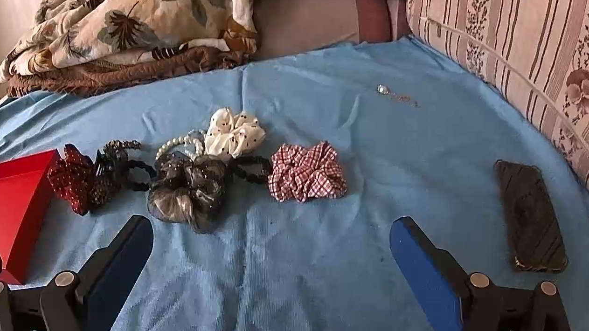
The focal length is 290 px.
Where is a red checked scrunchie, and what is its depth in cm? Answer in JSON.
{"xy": [303, 173], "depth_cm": 29.8}
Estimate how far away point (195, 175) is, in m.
0.286
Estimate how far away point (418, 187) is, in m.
0.290
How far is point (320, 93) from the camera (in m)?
0.484
